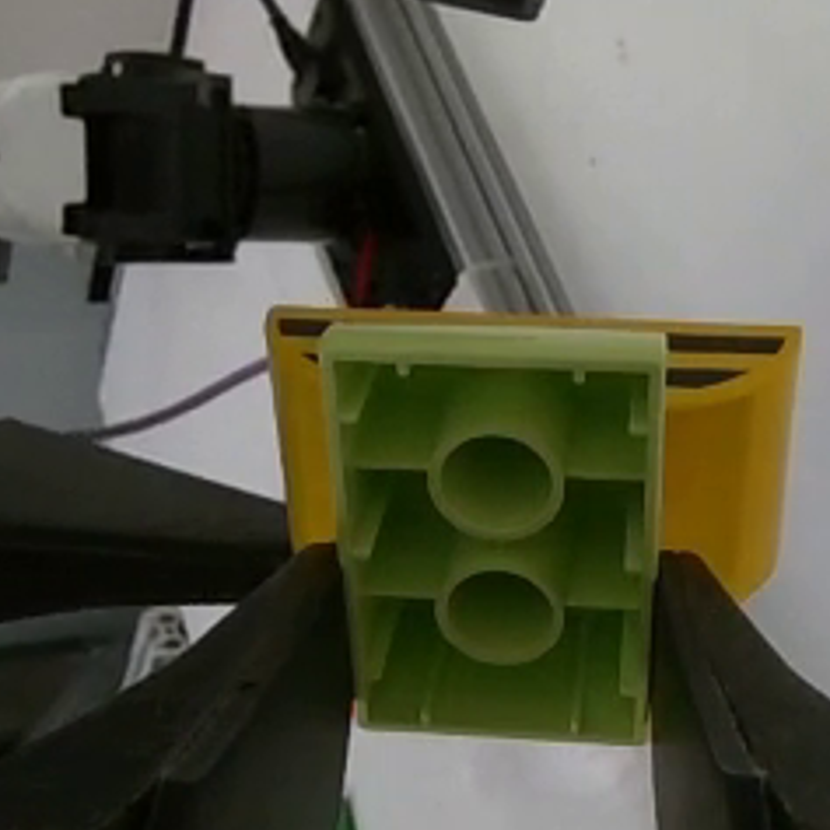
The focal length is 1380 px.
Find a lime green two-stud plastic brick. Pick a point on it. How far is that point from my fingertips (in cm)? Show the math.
Where the fingertips would meet: pixel (502, 576), depth ~ 14.9 cm
Lime green two-stud plastic brick: pixel (499, 453), depth ~ 13.3 cm
Ahead = object depth - fingertip depth = 13.3 - 14.9 = -1.6 cm
Right of the fingertips ~ 0.0 cm
Down from the fingertips ~ -1.4 cm
Straight-line distance = sqrt(ahead**2 + right**2 + down**2) = sqrt((-1.6)**2 + 0.0**2 + (-1.4)**2) = 2.1 cm
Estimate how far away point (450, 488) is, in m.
0.130
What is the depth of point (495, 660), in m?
0.137
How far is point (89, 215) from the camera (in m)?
0.536
